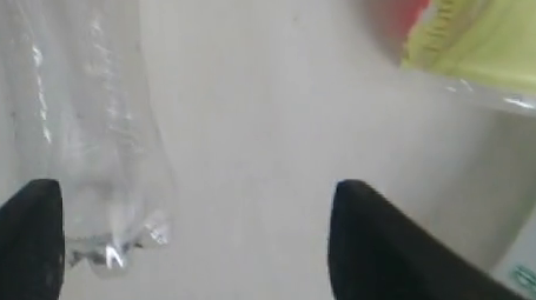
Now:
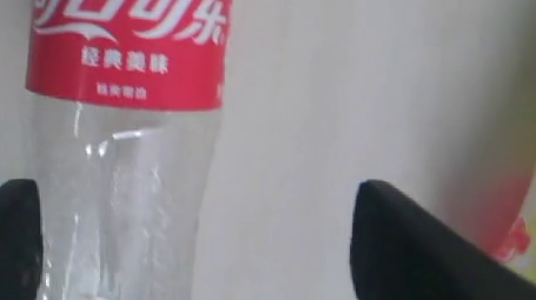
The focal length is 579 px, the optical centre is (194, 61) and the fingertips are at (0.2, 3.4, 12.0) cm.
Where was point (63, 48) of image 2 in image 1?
out of view
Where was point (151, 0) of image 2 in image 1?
out of view
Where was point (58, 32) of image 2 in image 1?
out of view
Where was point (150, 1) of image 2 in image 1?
out of view
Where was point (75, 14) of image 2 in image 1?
out of view
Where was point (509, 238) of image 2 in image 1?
[418, 8]
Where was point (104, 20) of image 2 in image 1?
out of view
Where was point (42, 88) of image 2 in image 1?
out of view
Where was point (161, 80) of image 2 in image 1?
out of view
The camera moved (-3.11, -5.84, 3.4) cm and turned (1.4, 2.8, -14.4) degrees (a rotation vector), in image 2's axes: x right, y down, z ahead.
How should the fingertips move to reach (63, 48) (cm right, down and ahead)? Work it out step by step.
Match in image 1: out of view, so can't triangulate
Estimated depth ≈ 15.6 cm
Right of the camera = (x − centre x) × depth / focal length = (63 − 194) × 15.6 / 579 = -3.5 cm
Down from the camera = (y − centre y) × depth / focal length = (48 − 61) × 15.6 / 579 = -0.4 cm
Offset = (right, down, depth) − fingertips = (-3.5, -0.4, 15.6) − (0.2, 3.4, 12.0) = (-3.7, -3.8, 3.6) cm
Is that point where the fingertips would close? no
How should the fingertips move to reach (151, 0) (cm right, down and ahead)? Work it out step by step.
Match in image 1: out of view, so can't triangulate
Estimated depth ≈ 15.3 cm
Right of the camera = (x − centre x) × depth / focal length = (151 − 194) × 15.3 / 579 = -1.1 cm
Down from the camera = (y − centre y) × depth / focal length = (0 − 61) × 15.3 / 579 = -1.6 cm
Offset = (right, down, depth) − fingertips = (-1.1, -1.6, 15.3) − (0.2, 3.4, 12.0) = (-1.3, -5.0, 3.3) cm
Is that point where the fingertips would close? no
